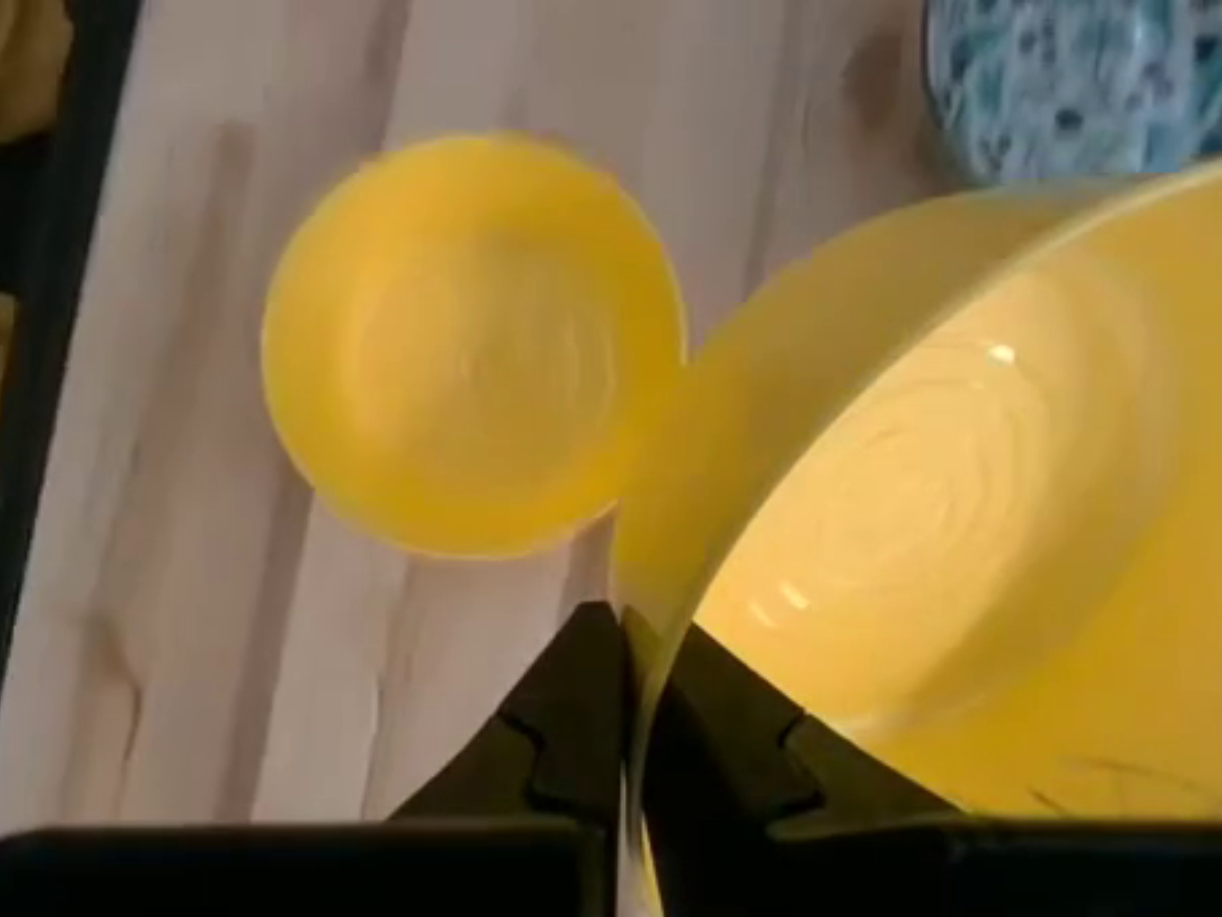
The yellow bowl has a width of 119 mm.
